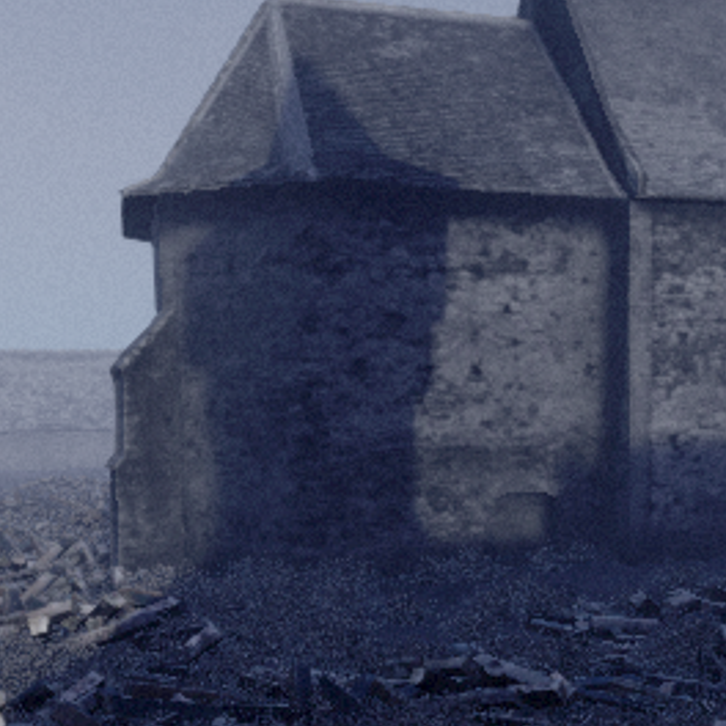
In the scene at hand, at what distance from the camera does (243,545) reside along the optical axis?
16319 millimetres

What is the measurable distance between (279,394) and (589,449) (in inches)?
247

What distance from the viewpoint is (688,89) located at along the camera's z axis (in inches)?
766

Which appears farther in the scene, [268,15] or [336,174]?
[268,15]

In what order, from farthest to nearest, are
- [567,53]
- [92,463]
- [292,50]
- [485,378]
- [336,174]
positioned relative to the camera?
[92,463] > [567,53] > [292,50] > [485,378] > [336,174]

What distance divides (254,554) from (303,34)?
10.5 m

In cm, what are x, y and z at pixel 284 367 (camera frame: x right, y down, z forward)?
(-144, 16, 1612)

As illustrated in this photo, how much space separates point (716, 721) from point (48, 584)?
34.1ft

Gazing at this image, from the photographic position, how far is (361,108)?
687 inches

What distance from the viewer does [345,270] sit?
16.2 meters

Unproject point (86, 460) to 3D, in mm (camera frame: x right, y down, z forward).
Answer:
(-20149, 7373, 63537)

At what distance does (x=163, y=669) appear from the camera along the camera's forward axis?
9.56 metres

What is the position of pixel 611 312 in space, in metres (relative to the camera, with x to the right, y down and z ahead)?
(4.86, -0.89, 17.57)

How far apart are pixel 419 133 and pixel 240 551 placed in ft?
28.0

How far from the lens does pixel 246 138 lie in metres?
17.1

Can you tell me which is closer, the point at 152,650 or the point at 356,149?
the point at 152,650

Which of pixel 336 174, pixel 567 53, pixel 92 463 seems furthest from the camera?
pixel 92 463

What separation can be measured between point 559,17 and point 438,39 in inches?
104

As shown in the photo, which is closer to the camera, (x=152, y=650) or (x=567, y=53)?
(x=152, y=650)

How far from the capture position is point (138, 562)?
16371 mm

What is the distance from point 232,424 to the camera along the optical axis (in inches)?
651

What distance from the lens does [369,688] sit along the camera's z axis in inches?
313

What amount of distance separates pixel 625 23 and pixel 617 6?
523 millimetres
